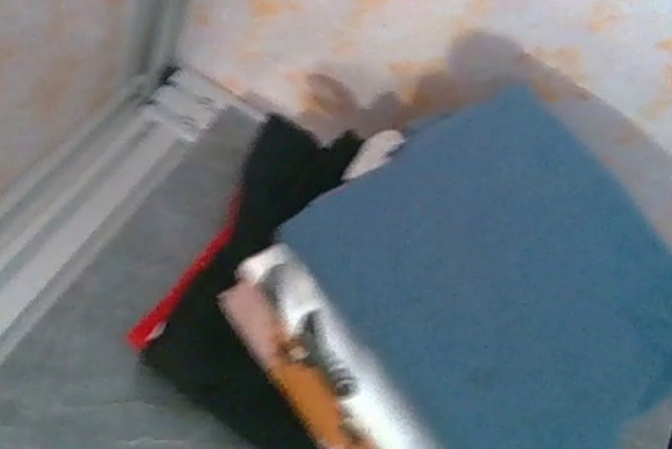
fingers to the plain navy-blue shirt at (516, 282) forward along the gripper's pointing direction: 0.25 metres
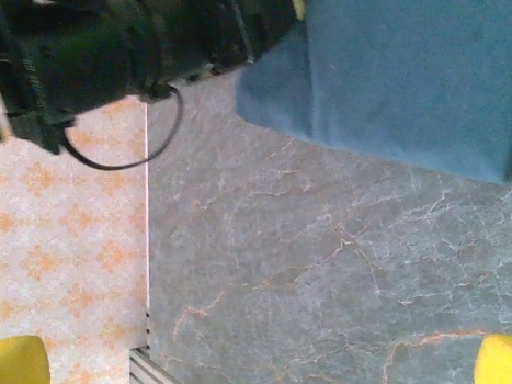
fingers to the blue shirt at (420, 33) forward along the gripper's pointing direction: 0.22 metres
